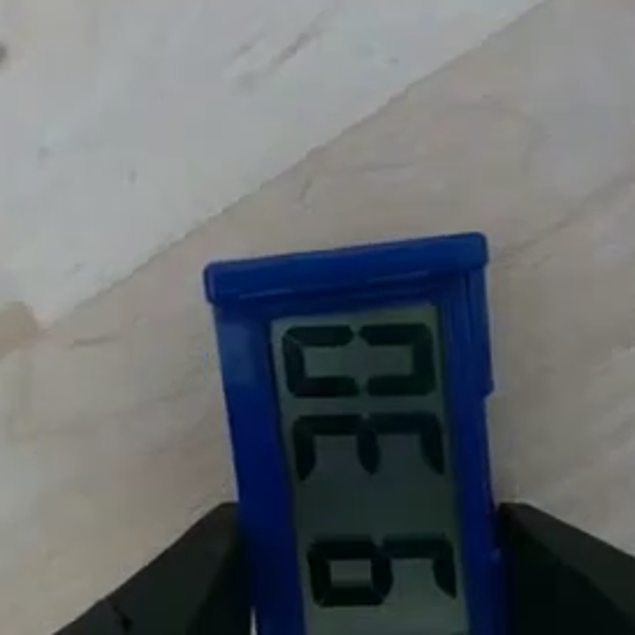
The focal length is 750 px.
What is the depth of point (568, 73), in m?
0.103
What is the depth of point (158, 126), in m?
0.109
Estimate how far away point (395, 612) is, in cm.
9.8
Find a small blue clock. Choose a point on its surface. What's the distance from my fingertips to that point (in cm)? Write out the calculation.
Where the fingertips would meet: pixel (372, 528), depth ≈ 11.0 cm
Small blue clock: pixel (353, 483), depth ≈ 9.6 cm
Ahead = object depth - fingertip depth = 9.6 - 11.0 = -1.4 cm
Right of the fingertips ≈ -0.4 cm
Down from the fingertips ≈ -0.8 cm
Distance = √(ahead² + right² + down²) = √((-1.4)² + (-0.4)² + (-0.8)²) = 1.7 cm
